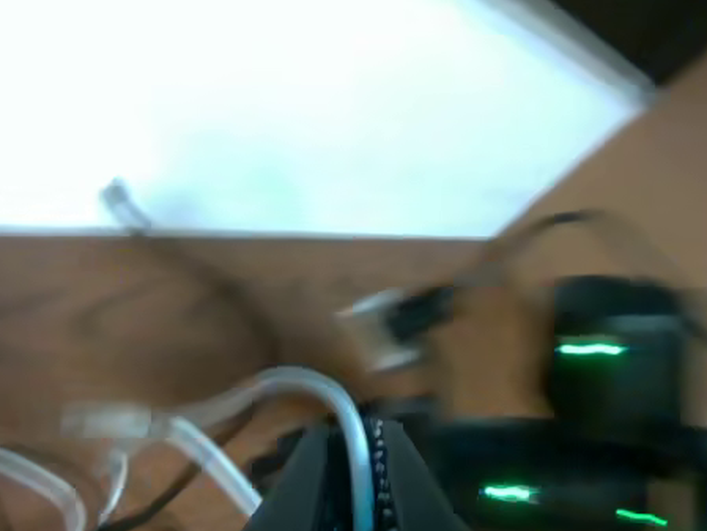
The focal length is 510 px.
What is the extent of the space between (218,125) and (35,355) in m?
0.250

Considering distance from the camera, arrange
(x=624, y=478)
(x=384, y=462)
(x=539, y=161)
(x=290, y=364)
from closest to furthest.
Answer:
(x=384, y=462) < (x=624, y=478) < (x=290, y=364) < (x=539, y=161)

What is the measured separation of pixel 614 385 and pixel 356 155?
0.453 meters

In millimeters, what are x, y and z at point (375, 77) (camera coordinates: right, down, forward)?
(22, -189, 516)

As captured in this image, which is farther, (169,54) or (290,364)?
(290,364)

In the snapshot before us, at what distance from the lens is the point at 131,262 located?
52.7cm

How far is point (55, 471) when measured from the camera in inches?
14.82

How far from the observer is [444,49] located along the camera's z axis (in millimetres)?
526

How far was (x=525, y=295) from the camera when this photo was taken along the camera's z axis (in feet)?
3.265

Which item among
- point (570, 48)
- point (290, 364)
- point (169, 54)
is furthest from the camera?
point (570, 48)

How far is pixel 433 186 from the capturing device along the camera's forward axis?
76.4 centimetres

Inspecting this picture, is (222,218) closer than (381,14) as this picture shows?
No

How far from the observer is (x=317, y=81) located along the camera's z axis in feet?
1.588

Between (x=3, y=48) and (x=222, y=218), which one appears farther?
(x=222, y=218)

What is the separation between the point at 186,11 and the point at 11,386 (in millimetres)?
313

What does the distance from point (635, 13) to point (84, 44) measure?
0.663m

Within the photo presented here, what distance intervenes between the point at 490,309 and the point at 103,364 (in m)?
0.651

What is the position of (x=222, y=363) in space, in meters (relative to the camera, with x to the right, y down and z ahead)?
(-0.132, 0.099, 0.518)

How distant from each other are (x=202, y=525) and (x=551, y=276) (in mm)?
761

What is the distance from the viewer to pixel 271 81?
1.507 feet

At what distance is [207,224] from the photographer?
592mm

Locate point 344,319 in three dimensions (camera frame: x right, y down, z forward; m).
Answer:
(-0.012, 0.069, 0.664)

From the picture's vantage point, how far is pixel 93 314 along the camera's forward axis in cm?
46.8
